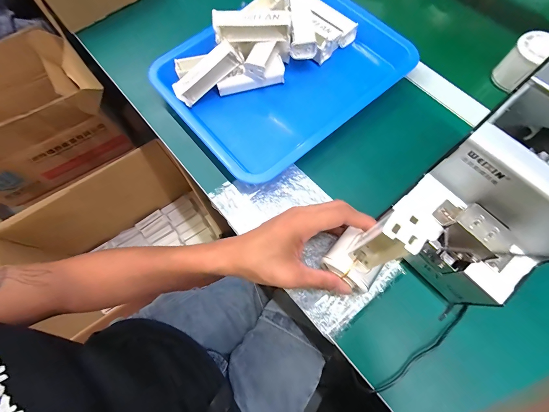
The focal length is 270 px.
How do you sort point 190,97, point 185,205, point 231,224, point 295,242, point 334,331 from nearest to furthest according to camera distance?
1. point 295,242
2. point 334,331
3. point 231,224
4. point 190,97
5. point 185,205

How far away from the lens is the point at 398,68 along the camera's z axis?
1.277 ft

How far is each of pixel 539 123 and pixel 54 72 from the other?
0.944m

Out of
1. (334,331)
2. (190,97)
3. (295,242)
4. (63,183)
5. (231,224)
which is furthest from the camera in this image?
(63,183)

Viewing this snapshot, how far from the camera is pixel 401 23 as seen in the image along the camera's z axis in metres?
0.632

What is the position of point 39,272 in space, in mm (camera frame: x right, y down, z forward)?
(-269, 77, 305)

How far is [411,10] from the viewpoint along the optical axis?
609mm

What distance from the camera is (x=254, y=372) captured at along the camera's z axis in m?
0.400

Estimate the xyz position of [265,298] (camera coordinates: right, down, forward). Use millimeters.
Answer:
(-17, 166, 480)

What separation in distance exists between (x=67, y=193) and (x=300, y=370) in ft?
2.445

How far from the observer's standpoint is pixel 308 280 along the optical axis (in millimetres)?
268

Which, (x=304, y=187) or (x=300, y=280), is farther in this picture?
(x=304, y=187)

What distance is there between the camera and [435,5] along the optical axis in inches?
23.88

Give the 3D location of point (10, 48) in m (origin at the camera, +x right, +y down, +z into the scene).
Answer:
(-0.635, -0.380, 0.641)

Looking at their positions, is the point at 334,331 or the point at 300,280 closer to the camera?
the point at 300,280

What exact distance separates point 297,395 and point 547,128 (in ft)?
1.467

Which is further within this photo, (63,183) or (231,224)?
(63,183)

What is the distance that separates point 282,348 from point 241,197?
0.235 metres

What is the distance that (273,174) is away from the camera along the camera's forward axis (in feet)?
1.081

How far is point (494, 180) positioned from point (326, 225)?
5.61 inches

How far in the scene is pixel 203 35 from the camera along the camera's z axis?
41.4 centimetres

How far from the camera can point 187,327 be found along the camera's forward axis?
42.8cm

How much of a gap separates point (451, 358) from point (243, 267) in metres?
0.242
